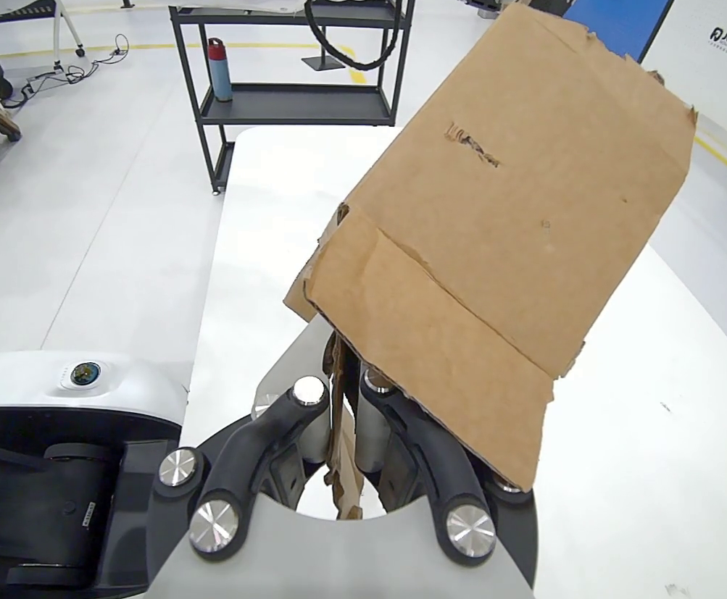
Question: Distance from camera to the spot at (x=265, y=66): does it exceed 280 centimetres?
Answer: No.

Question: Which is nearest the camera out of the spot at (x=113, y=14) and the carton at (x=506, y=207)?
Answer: The carton at (x=506, y=207) is closer to the camera.

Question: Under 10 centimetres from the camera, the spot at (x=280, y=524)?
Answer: Yes.

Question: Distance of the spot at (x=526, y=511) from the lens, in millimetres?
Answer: 69 millimetres or so.

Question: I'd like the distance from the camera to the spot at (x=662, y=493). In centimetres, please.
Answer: Maybe 28.3 centimetres.

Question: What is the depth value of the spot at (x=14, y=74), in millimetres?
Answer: Estimated at 1890 millimetres.

